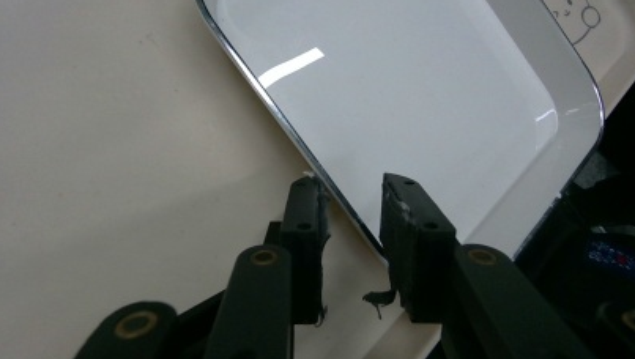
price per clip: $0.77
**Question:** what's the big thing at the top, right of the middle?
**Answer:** a white tray with a dark rim

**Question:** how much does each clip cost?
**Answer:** $0.77

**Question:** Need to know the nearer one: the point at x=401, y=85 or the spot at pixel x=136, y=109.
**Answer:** spot at pixel x=136, y=109

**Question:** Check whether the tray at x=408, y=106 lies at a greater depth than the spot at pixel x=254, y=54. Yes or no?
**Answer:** yes

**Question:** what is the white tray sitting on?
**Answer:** a pale, off-white surface

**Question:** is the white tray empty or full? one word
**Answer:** empty

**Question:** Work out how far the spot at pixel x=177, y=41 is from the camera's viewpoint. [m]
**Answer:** 0.115

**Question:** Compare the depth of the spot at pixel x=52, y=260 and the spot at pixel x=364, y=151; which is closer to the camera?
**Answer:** spot at pixel x=52, y=260

